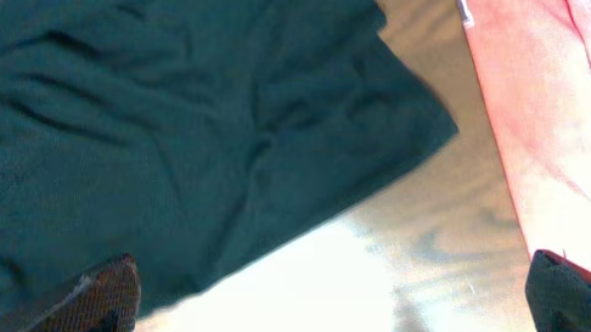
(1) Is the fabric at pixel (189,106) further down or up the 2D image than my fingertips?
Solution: up
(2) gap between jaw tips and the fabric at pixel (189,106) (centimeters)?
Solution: 35.6
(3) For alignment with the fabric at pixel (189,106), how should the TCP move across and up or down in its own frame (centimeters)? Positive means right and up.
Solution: [-14.9, -6.8]
